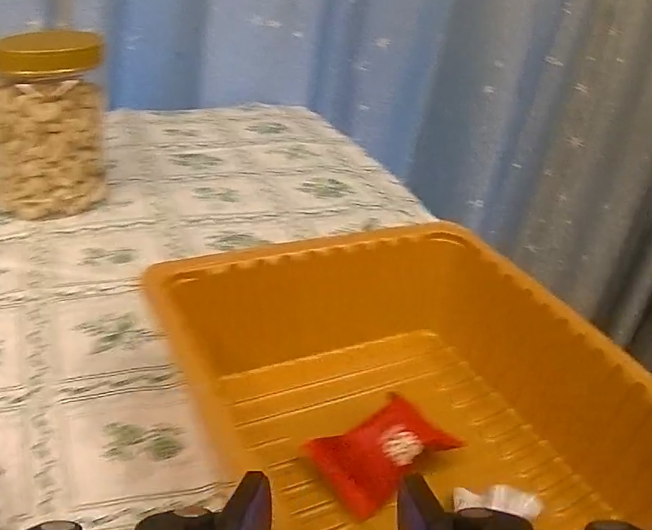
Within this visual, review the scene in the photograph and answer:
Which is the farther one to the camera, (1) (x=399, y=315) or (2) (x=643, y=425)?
(1) (x=399, y=315)

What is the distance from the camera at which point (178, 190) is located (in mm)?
519

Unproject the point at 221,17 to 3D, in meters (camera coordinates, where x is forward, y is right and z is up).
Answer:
(0.741, -0.135, 0.324)

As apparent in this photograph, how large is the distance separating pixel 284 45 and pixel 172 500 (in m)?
0.649

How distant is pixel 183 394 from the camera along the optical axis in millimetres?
316

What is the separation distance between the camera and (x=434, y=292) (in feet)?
1.277

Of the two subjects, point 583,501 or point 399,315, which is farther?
point 399,315

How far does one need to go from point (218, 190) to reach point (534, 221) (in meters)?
0.899

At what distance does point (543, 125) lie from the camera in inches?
43.38

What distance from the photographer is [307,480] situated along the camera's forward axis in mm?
278

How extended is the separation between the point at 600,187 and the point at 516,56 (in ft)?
1.535

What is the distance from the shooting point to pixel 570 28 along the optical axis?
97.6 cm

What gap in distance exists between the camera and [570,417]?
1.009 feet

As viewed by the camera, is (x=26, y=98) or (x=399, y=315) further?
(x=26, y=98)

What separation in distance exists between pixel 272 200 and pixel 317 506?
1.028 feet

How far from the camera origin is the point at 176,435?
28.9 centimetres

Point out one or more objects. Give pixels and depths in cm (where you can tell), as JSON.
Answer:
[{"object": "orange tray", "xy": [622, 377], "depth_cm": 28.4}, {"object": "white wrapper", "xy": [495, 499]}, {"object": "red snack packet", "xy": [381, 448], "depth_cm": 27.2}]

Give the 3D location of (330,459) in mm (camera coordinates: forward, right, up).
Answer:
(274, 2, -90)
